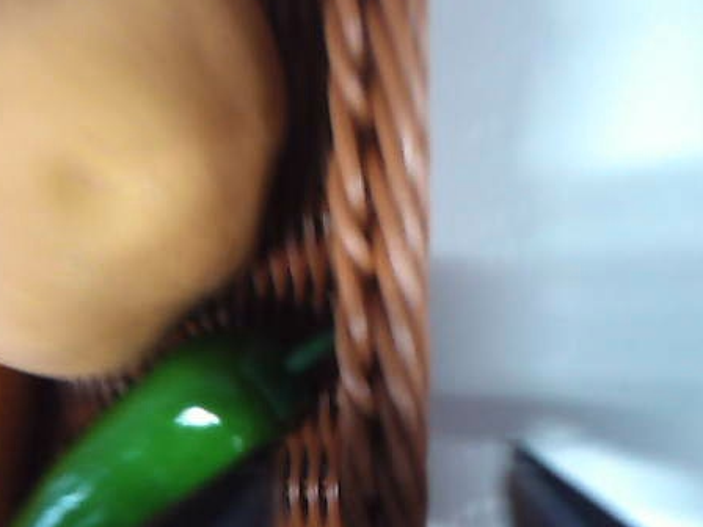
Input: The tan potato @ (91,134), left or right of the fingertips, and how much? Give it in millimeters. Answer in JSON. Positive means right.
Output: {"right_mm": -49}
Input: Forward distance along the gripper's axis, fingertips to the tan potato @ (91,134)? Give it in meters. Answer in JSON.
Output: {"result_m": 0.013}
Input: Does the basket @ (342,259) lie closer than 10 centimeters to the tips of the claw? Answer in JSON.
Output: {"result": true}
